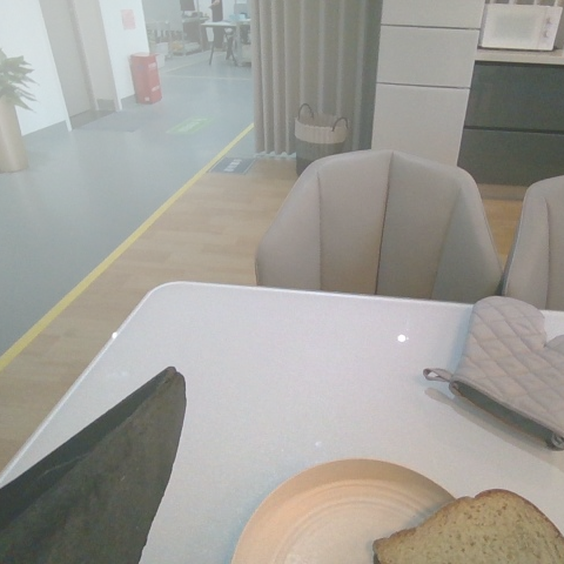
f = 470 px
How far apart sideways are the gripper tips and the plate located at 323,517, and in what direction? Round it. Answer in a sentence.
It comes to 2 cm left.
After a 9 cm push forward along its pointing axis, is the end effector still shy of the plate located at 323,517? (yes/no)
yes
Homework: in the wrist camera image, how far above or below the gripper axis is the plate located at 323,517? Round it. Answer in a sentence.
Go 34 cm down.
